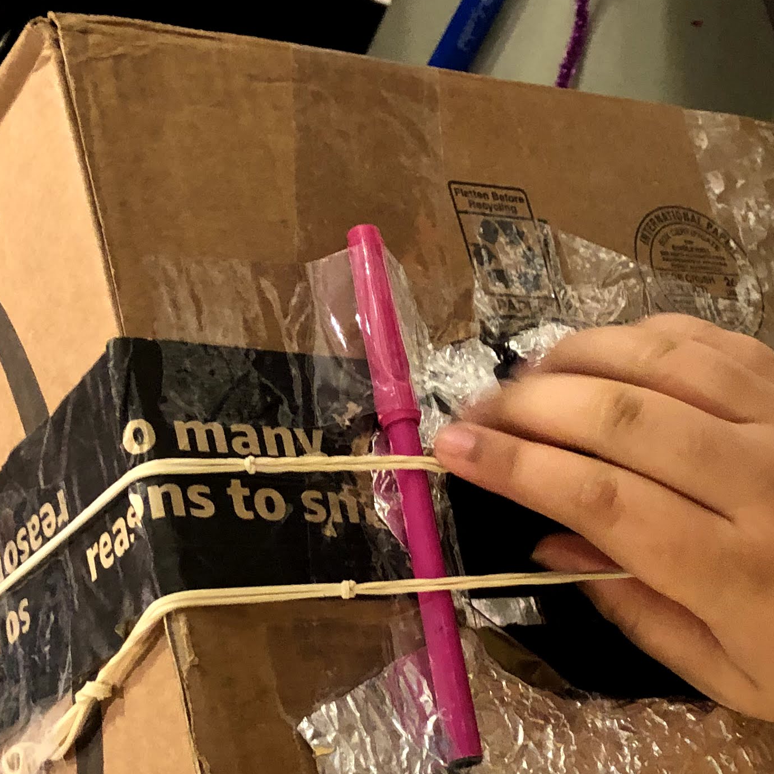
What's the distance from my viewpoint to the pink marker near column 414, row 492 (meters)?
0.379

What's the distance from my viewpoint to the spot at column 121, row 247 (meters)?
0.375

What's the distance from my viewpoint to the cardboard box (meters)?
0.380

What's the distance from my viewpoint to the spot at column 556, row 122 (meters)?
0.454

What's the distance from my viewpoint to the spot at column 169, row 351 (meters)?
0.373

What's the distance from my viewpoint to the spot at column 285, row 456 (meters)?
0.376

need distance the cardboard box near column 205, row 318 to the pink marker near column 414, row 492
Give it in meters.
0.068

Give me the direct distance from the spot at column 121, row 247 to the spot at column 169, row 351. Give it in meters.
0.028

